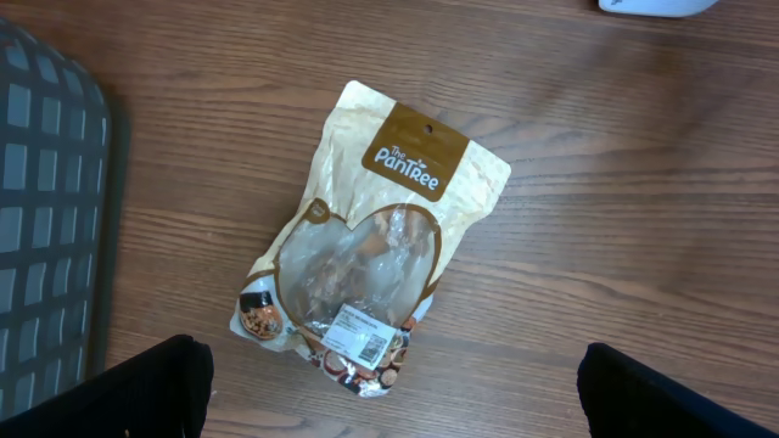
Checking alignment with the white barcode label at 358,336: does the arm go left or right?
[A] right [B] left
B
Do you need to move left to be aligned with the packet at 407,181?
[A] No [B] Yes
A
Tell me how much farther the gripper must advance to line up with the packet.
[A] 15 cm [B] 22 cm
B
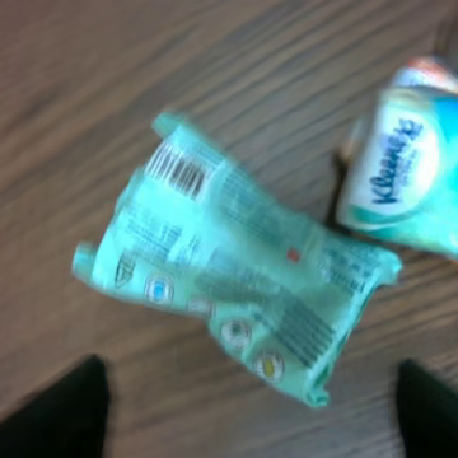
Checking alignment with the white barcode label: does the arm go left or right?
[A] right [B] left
B
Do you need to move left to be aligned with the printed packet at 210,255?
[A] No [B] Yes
B
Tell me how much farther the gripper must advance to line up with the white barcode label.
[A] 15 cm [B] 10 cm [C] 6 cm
B
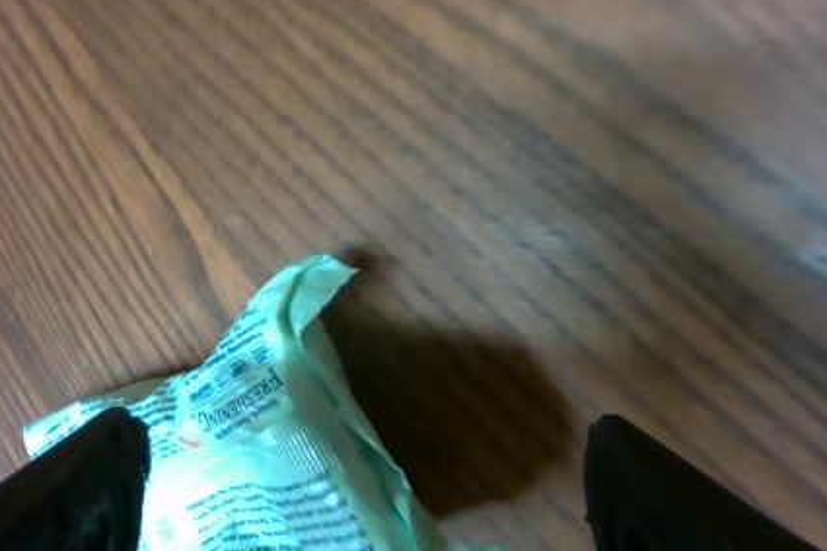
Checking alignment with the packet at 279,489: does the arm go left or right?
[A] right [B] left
B
